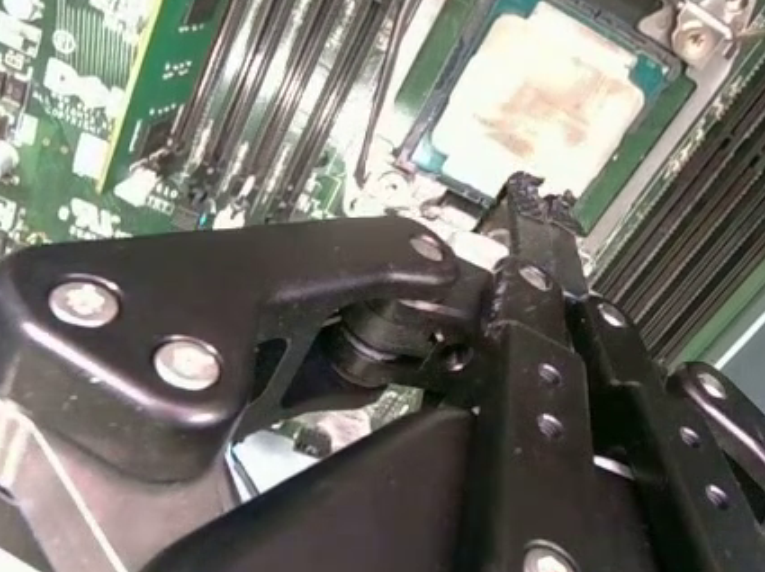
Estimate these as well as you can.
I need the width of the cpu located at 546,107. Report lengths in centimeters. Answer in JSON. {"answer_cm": 4.3}
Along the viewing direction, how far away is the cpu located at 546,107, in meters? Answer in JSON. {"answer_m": 0.176}
